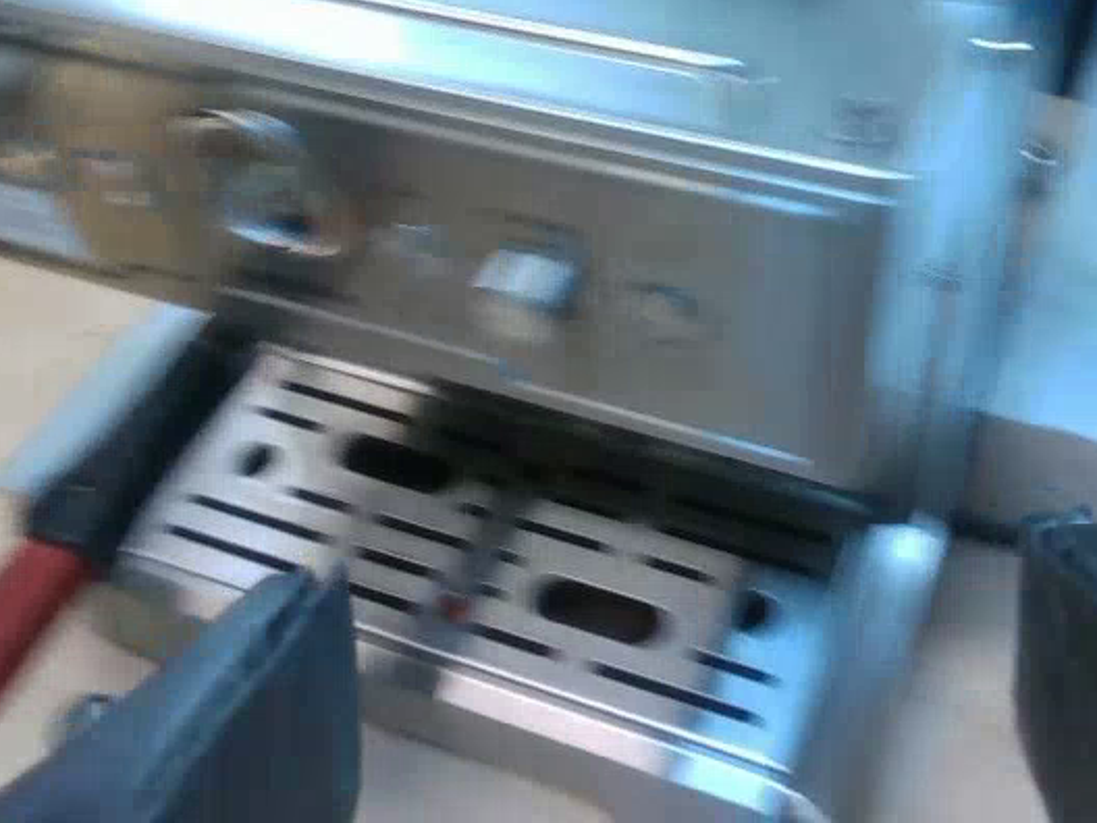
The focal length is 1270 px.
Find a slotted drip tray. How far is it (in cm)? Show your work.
Position in the image: (593, 572)
Opposite edges: (192, 445), (820, 637)
Size in the image = √((820 - 192)² + (637 - 445)²) = 657 px
Real size ≈ 27.5 cm
Distance = focal length × real size / size in the image = 1270 × 27.5 / 657 = 53.2 cm
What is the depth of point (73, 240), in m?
0.353
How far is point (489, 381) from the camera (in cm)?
32.7
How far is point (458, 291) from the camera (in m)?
0.304
